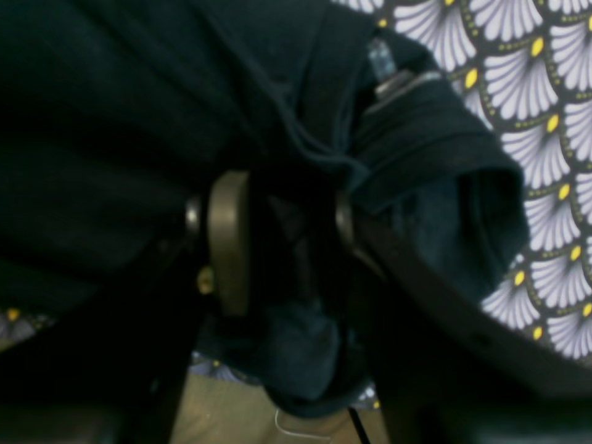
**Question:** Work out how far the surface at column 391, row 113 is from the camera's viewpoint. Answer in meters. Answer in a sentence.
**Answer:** The camera sees the surface at column 391, row 113 at a depth of 0.101 m.

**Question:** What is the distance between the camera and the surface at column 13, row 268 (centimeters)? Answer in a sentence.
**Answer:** Looking through the camera, the surface at column 13, row 268 is about 10.2 cm away.

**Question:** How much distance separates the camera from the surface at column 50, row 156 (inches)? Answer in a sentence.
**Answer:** In this image, the depth of the surface at column 50, row 156 is roughly 3.9 in.

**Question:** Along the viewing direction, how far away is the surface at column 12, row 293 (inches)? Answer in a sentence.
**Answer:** Along the camera's viewing axis, the surface at column 12, row 293 is 4.0 in out.

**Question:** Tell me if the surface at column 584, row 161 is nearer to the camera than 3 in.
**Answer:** nope

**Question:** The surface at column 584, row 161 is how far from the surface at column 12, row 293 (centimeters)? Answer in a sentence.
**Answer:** Between the surface at column 12, row 293 and the surface at column 584, row 161, the distance is 21.6 cm.

